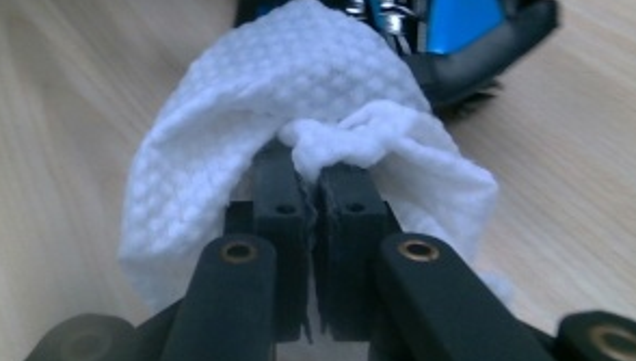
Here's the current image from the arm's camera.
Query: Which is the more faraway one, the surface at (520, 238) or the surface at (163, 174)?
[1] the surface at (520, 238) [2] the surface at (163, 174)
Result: 1
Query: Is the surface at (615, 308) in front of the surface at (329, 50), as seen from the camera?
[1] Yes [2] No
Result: 2
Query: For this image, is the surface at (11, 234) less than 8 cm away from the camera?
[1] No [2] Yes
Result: 1
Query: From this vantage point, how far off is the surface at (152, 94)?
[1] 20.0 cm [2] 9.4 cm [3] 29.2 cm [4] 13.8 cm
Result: 4
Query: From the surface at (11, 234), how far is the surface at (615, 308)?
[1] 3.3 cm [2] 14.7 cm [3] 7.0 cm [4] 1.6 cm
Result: 2
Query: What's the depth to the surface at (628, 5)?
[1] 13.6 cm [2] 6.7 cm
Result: 1
